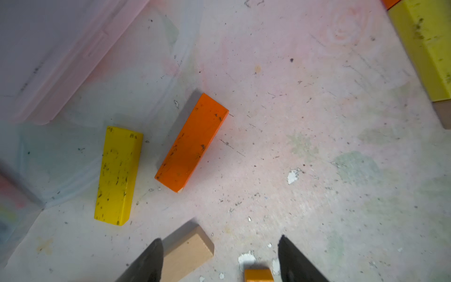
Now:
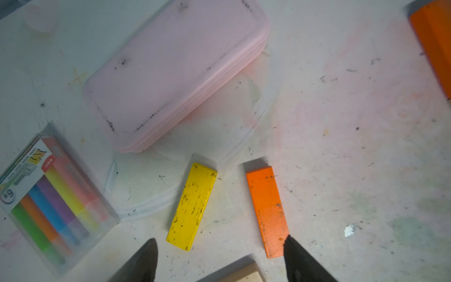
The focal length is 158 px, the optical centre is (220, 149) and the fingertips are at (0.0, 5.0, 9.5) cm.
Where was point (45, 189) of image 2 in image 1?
out of view
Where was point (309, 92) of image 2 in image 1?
[234, 21]
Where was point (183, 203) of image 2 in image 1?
[105, 174]
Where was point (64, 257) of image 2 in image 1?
out of view
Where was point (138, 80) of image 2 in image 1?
out of view
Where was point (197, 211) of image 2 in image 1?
[122, 180]
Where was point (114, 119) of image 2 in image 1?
out of view
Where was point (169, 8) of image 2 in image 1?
out of view
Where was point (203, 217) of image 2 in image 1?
[135, 188]
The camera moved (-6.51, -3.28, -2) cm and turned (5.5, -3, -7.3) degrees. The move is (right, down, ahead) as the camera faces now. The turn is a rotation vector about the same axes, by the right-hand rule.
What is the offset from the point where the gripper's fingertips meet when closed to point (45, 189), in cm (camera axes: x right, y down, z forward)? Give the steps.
Same point in image 1: out of view, so can't triangulate
Depth by eye ≈ 19.2 cm
Right of the camera ≈ -21.3 cm
Down from the camera ≈ 4.4 cm
Offset = (right, down, depth) - fingertips = (-21.3, 4.4, 19.2) - (0.0, 5.0, 9.5) = (-21.3, -0.6, 9.7) cm
Would the fingertips close on that exact spot? no
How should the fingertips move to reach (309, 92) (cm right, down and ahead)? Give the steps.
Same point in image 1: (234, 21)
Lens distortion: small
Corrected for the turn = (234, 21) rotated by (-5.5, 3, 7.3) degrees = (255, 47)
Parallax in x = 255 - 309 = -54 px
Pixels from centre = 255 - 220 = 35 px
Depth = (focal length × move right - pixels from centre × move ahead) / parallax = (158 × (-6.51) - 35 × (-2)) / (-54) = (-1028.58 - (-70)) / (-54) = -958.58 / (-54) = 17.8 cm
Right of the camera ≈ 10.0 cm
Down from the camera ≈ -6.1 cm
Offset = (right, down, depth) - fingertips = (10.0, -6.1, 17.8) - (0.0, 5.0, 9.5) = (10.0, -11.1, 8.3) cm
Would the fingertips close on that exact spot? no
